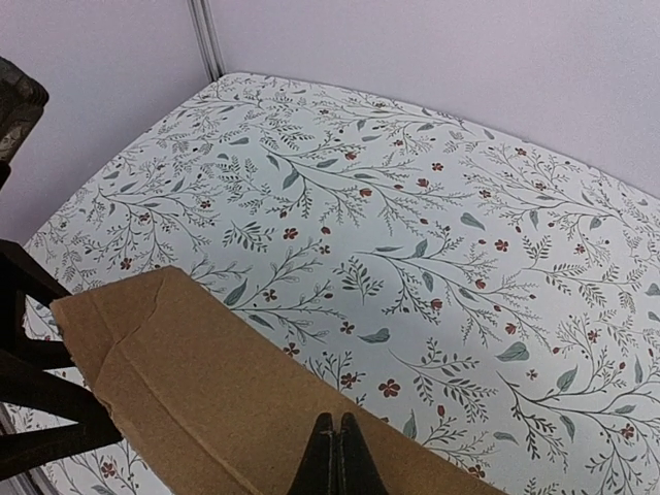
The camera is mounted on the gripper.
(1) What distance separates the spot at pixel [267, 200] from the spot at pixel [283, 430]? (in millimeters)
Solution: about 352 millimeters
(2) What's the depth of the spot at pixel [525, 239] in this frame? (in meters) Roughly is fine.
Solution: about 0.36 meters
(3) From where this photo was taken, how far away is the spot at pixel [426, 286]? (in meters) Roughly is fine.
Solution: about 0.34 meters
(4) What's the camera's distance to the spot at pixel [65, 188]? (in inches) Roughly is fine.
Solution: about 20 inches
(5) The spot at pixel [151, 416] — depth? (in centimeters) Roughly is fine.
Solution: about 9 centimeters
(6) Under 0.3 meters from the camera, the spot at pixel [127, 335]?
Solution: yes
